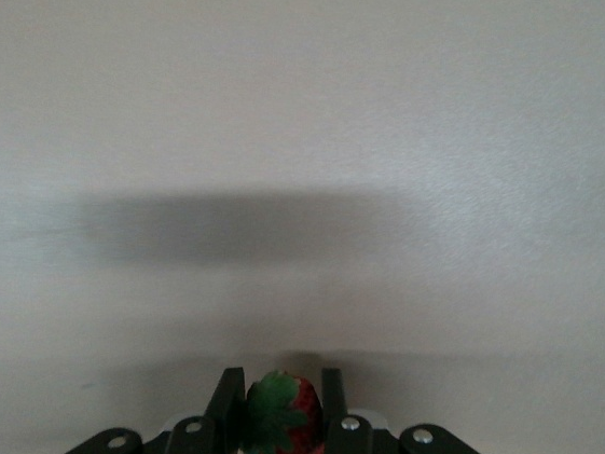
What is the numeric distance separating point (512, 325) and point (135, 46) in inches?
7.86

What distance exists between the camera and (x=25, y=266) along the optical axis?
192 millimetres

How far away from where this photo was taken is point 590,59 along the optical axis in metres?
0.164

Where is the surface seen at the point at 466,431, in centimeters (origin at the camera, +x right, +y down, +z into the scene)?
(7.1, 8.9, 17.6)

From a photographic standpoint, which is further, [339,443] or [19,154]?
[19,154]

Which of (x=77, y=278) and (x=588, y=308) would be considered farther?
(x=77, y=278)

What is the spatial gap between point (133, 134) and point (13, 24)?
72mm

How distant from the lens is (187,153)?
0.597ft

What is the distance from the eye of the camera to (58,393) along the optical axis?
0.193m

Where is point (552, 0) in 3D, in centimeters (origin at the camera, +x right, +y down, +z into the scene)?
(9.9, -9.0, 16.4)

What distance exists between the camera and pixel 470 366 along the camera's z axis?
0.571 ft

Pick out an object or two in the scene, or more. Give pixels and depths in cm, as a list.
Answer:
- small red strawberry (282,424): 14.5 cm

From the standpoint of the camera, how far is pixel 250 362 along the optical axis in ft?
0.604

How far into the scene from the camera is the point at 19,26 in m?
0.187

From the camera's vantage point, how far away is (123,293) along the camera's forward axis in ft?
0.617

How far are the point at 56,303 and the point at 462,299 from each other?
18.1 centimetres

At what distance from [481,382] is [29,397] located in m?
0.207

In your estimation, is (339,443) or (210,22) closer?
(339,443)
